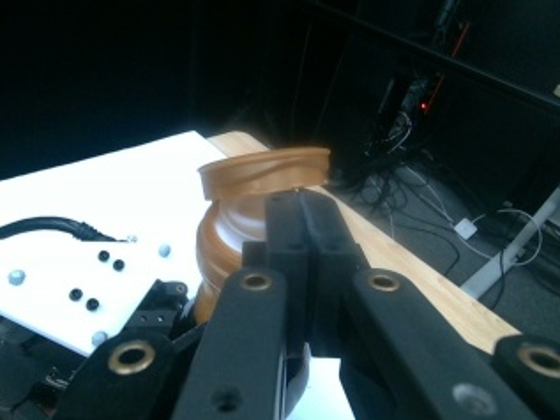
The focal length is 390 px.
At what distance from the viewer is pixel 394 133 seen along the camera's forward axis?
6.160ft

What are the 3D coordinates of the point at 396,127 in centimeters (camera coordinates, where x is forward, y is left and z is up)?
(187.4, -56.1, 39.7)

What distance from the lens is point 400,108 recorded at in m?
1.822

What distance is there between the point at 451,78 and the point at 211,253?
1.074 metres

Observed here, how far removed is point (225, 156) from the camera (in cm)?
56.6

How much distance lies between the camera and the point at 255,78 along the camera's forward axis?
1.429m

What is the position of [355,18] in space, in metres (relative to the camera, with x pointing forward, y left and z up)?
(1.156, -0.227, 0.576)

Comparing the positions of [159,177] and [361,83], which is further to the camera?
[361,83]

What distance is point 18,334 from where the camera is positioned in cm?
14.2

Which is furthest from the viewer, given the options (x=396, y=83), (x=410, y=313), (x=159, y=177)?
(x=396, y=83)

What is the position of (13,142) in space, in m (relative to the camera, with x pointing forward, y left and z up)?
(0.970, 0.696, 0.178)

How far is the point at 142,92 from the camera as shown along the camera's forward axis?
1.153 m

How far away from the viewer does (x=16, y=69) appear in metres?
0.882

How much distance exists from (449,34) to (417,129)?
44.0cm

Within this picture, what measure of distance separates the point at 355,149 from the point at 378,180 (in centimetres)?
37.4

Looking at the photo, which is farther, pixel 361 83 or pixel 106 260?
pixel 361 83

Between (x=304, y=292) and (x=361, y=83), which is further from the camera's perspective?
(x=361, y=83)

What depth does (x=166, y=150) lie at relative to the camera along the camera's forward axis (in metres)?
0.551

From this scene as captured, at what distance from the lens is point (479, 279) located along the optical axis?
1501 mm

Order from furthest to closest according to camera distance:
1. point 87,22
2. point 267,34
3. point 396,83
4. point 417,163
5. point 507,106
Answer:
point 417,163, point 396,83, point 507,106, point 267,34, point 87,22

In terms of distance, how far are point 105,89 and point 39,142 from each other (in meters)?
0.229

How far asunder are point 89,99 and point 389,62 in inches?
39.41

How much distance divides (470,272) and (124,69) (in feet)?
4.681
